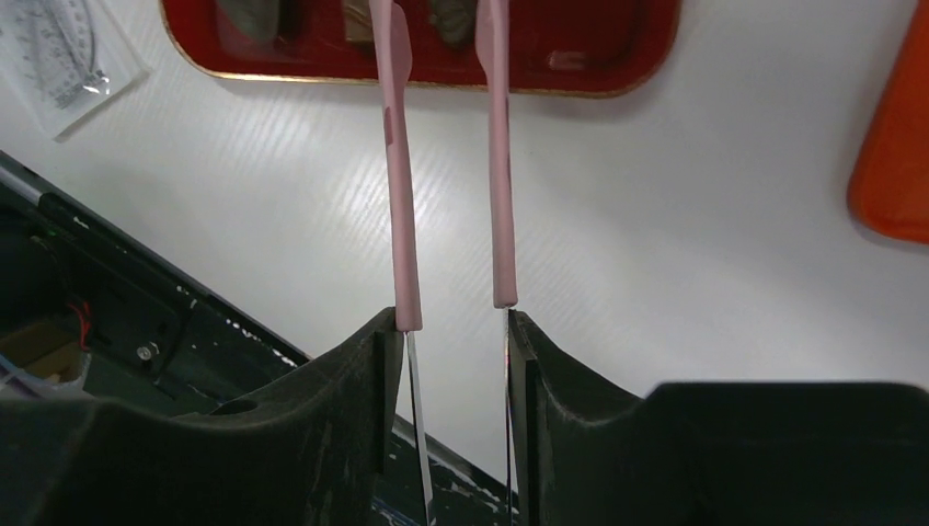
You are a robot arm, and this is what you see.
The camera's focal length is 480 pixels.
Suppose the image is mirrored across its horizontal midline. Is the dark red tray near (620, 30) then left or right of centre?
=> Right
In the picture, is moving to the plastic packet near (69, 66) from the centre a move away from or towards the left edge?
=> Towards
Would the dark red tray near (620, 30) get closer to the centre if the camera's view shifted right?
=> Yes
